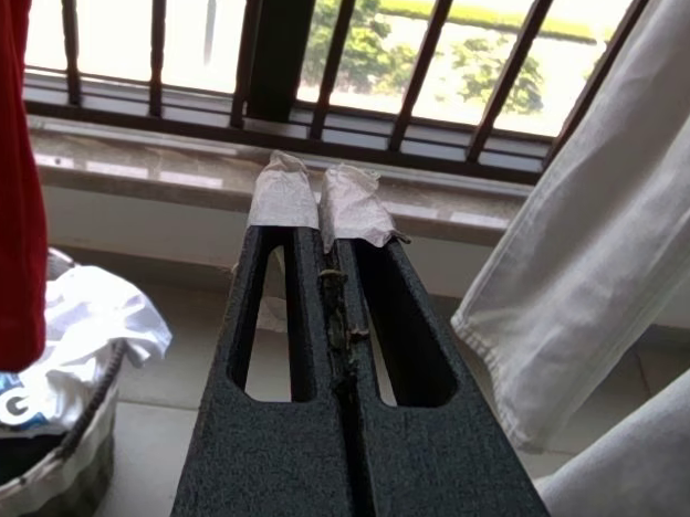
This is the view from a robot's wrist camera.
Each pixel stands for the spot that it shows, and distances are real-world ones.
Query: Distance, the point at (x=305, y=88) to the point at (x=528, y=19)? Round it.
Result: Roughly 0.33 m in a straight line.
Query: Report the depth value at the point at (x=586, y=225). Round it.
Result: Maybe 0.67 m.
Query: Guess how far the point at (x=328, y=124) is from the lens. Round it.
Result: 1.11 m from the camera.
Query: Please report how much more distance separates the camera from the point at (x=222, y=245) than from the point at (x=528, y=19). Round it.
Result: Around 0.18 m, I think.
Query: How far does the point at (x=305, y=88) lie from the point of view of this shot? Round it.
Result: Maybe 1.09 m.
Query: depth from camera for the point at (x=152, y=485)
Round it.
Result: Around 1.03 m.
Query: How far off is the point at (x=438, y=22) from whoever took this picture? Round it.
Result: The camera is 0.99 m from the point at (x=438, y=22).
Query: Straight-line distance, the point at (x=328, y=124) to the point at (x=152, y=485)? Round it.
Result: Looks like 0.60 m.
